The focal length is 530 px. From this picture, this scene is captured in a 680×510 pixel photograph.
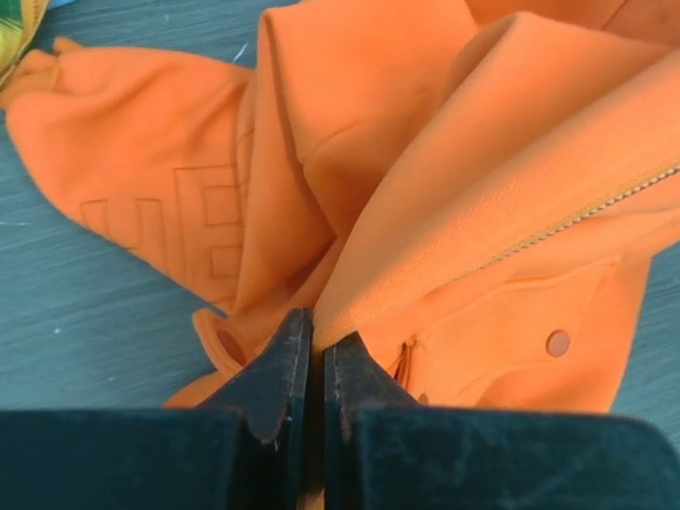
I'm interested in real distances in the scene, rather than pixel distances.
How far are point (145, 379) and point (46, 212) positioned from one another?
124mm

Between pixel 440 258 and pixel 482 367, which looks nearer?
pixel 440 258

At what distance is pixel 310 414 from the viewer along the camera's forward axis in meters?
0.085

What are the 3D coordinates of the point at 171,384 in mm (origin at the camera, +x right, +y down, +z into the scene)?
(-107, 82, 327)

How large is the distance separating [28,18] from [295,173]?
0.687 feet

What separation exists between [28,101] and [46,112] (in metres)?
0.012

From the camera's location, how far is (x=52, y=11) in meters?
0.349

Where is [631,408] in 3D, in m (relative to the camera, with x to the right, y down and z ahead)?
(0.210, 0.111, 0.382)

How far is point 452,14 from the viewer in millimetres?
258

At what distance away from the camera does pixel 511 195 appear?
0.113m

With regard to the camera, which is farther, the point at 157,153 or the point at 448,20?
the point at 157,153

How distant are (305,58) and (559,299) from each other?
192mm

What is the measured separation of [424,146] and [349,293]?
0.048 metres

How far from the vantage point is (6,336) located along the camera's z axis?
1.027 feet

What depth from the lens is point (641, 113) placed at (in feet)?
0.363

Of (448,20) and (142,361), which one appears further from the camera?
(142,361)

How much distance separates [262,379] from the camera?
92 mm

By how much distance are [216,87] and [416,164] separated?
0.242 metres

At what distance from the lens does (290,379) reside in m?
0.092

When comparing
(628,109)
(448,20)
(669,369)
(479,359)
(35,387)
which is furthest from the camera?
(669,369)

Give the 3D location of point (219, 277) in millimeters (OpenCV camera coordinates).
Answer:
(-75, 14, 322)

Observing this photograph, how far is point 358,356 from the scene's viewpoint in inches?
4.17

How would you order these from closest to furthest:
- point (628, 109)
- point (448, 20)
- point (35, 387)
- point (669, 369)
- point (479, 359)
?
point (628, 109)
point (448, 20)
point (479, 359)
point (35, 387)
point (669, 369)
